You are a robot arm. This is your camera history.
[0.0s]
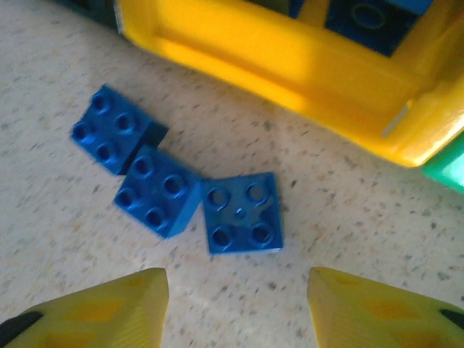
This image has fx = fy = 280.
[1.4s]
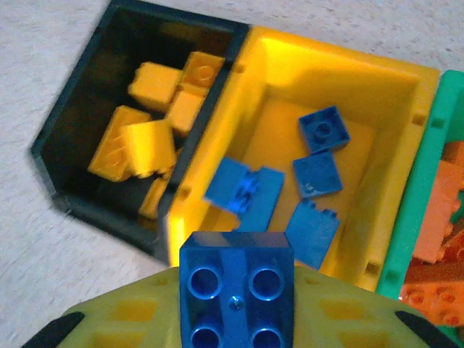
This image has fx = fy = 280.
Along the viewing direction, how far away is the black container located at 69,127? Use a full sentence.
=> The z-distance from the camera to the black container located at 69,127 is 8.6 inches.
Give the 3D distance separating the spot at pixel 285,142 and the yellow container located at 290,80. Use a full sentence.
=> The distance separating the spot at pixel 285,142 and the yellow container located at 290,80 is roughly 2.1 inches.
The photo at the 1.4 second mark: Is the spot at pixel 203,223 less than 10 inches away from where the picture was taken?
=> Yes
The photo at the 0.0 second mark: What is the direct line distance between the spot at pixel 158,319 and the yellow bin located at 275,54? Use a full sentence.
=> Going straight from the spot at pixel 158,319 to the yellow bin located at 275,54 covers 3.5 inches.
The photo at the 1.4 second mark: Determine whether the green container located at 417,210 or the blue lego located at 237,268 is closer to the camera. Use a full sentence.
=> Depth-wise, of the green container located at 417,210 and the blue lego located at 237,268, the nearer is the blue lego.
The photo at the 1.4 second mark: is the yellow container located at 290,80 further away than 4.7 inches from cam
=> Yes
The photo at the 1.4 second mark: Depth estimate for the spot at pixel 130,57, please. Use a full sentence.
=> Relative to the camera, the spot at pixel 130,57 sits at a depth of 9.9 inches.
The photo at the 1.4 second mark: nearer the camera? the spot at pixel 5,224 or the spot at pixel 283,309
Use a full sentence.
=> Of the two, the spot at pixel 5,224 and the spot at pixel 283,309, the one nearest the camera is the spot at pixel 283,309.
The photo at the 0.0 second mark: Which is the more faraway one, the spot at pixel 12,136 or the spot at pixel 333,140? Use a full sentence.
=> Of the spot at pixel 12,136 and the spot at pixel 333,140, the more distant from the viewpoint is the spot at pixel 12,136.
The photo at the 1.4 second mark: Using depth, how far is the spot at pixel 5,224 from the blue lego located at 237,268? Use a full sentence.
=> Taking depth into account, the spot at pixel 5,224 and the blue lego located at 237,268 are 12.4 inches apart.
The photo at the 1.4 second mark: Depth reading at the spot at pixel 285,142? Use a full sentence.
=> The spot at pixel 285,142 has a depth from the camera of 9.8 inches.
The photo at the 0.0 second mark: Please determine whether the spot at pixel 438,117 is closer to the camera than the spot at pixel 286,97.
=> Yes
